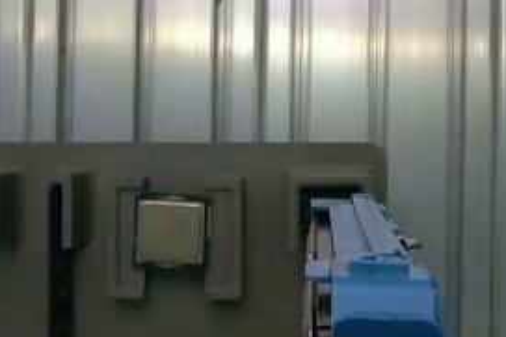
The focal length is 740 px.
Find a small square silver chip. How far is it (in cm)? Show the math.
Pixel: (172, 224)
Edges: (136, 231), (205, 231)
Size in the image = 205 - 136 = 69 px
Actual size ≈ 3.3 cm
Depth = focal length · actual size / size in the image = 740 · 3.3 / 69 = 35.4 cm
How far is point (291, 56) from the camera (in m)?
0.377
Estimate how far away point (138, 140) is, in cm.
37.7
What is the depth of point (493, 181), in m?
0.378
